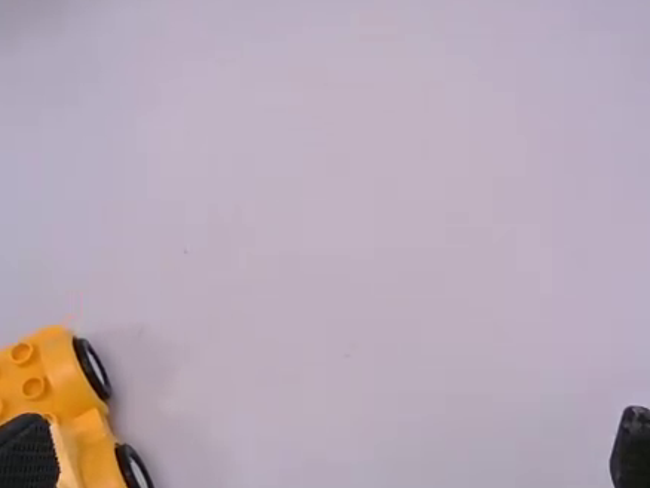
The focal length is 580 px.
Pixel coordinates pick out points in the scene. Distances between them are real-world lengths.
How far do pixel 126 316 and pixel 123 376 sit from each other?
0.027m

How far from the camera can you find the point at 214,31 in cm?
35.6

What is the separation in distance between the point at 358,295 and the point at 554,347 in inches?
3.43

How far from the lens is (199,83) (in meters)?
0.333

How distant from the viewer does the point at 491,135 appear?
311mm

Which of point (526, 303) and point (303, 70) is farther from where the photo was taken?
point (303, 70)

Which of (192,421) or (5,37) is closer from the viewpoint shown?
(192,421)

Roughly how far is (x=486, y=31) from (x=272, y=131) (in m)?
0.152

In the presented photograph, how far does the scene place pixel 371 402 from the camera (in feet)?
0.783

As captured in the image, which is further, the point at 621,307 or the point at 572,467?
the point at 621,307

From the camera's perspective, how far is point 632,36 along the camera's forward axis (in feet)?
1.159

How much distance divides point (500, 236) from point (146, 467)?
0.609 feet

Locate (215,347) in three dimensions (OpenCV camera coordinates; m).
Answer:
(-0.047, 0.044, 0.251)

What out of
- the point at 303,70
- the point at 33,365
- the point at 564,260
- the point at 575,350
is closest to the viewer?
the point at 33,365

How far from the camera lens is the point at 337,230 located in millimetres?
281

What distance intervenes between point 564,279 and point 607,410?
60mm

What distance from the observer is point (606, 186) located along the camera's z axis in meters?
0.294

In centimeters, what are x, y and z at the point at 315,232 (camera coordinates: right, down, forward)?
(-0.5, -0.6, 28.1)

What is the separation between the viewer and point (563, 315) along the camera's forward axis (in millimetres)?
257

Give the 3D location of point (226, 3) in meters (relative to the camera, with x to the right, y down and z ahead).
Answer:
(-0.063, -0.154, 0.370)

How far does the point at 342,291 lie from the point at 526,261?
0.087 m

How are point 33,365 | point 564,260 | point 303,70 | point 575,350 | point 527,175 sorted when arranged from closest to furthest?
point 33,365 → point 575,350 → point 564,260 → point 527,175 → point 303,70

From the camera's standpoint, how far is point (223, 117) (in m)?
0.319
